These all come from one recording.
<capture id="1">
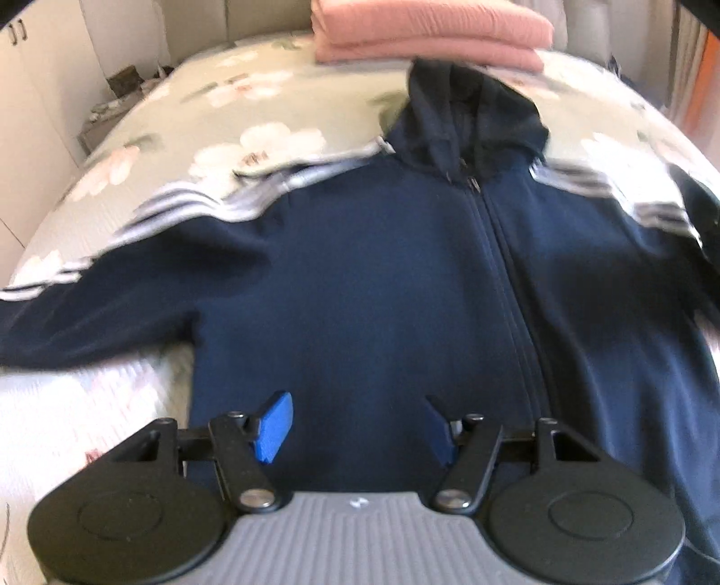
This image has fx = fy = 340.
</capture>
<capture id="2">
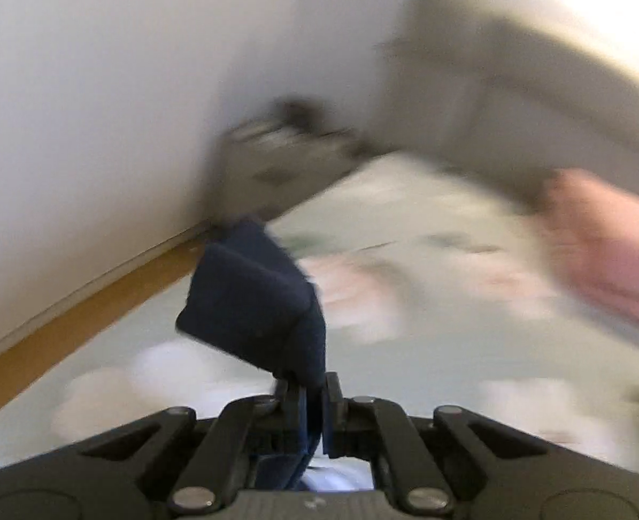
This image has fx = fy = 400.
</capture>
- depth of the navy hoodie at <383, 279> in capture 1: 0.272 m.
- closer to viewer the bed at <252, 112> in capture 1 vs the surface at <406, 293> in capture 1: The surface at <406, 293> in capture 1.
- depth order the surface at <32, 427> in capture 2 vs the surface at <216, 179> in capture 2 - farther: The surface at <216, 179> in capture 2.
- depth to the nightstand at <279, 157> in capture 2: 1.357 m.
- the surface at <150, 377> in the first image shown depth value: 0.241 m.
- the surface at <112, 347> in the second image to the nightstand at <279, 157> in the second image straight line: 1.119 m.
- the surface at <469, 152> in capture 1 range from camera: 0.363 m.
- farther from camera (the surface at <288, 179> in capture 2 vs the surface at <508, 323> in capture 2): The surface at <288, 179> in capture 2.
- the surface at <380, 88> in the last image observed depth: 1.249 m.
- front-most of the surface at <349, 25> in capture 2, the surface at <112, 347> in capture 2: The surface at <112, 347> in capture 2.
